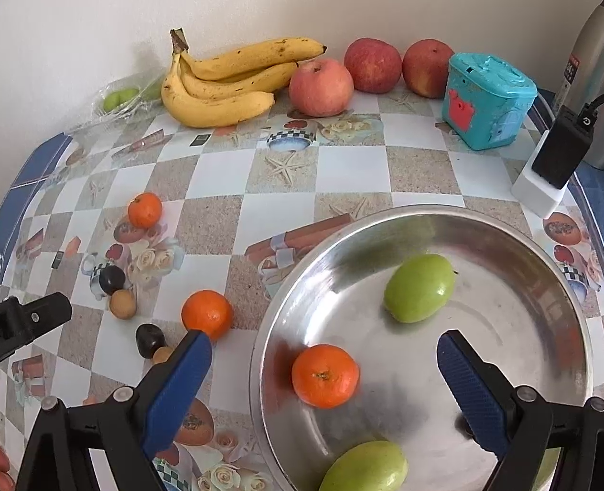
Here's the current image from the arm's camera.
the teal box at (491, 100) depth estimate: 0.198m
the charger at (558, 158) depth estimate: 0.167m
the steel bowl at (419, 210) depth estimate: 0.191m
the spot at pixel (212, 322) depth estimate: 0.182m
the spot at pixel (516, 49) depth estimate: 0.279m
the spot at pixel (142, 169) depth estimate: 0.314m
